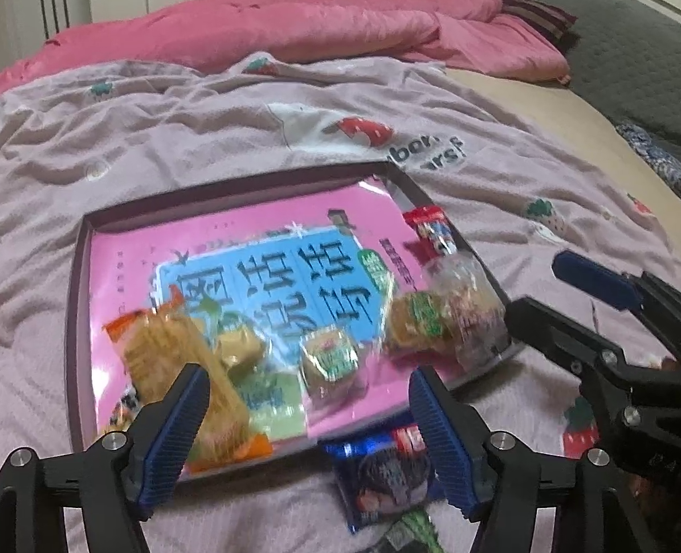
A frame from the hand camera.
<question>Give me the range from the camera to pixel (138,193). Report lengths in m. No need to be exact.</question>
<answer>About 0.30 m.</answer>
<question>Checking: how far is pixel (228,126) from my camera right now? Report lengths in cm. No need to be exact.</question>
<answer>About 39 cm.</answer>
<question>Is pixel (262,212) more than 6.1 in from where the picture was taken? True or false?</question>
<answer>True.</answer>
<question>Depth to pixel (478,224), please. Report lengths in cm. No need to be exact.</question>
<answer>About 34 cm.</answer>
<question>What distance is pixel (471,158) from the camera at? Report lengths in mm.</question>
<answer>About 391 mm.</answer>
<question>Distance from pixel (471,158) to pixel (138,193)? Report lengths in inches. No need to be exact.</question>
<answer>About 15 in.</answer>
